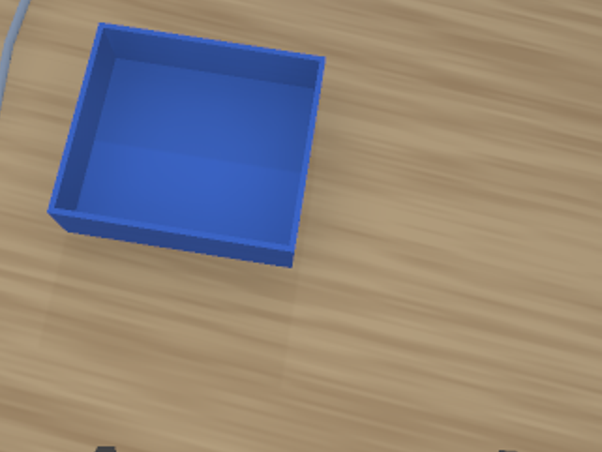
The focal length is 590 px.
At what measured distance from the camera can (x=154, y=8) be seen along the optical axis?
0.306 metres

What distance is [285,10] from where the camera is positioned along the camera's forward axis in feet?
1.016

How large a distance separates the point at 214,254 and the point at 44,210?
3.24 inches

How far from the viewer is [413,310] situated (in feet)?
0.860

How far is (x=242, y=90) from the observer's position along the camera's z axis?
0.951ft

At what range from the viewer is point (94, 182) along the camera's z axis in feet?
0.886

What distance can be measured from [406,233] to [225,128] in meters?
0.098

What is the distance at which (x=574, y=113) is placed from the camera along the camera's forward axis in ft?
0.981

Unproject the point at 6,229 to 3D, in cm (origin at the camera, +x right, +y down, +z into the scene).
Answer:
(-13.5, 0.2, 26.4)

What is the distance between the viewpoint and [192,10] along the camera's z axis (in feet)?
1.006

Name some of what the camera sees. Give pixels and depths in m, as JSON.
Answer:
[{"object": "tray", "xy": [190, 145], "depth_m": 0.279}]

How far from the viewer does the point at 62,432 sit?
0.775ft

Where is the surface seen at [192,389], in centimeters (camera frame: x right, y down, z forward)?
(-4.7, 7.0, 24.5)
